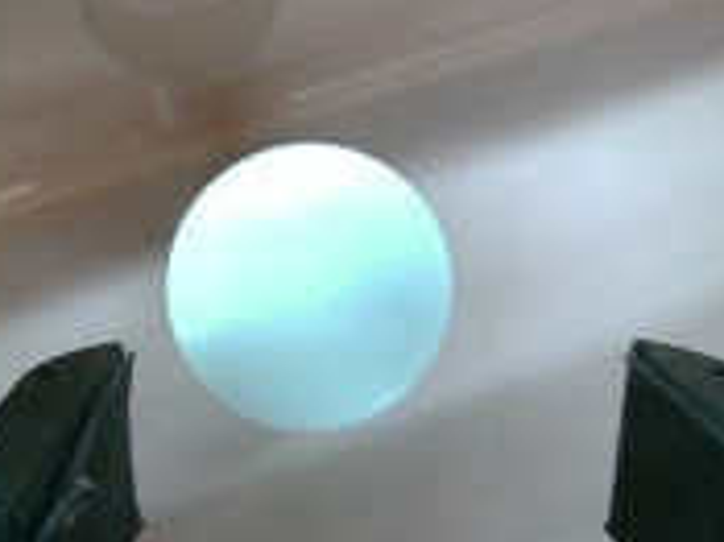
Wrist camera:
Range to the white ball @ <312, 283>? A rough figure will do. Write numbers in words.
twelve centimetres
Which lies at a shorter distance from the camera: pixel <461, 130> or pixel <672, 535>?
pixel <672, 535>
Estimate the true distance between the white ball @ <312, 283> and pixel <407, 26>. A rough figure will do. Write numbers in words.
eight centimetres
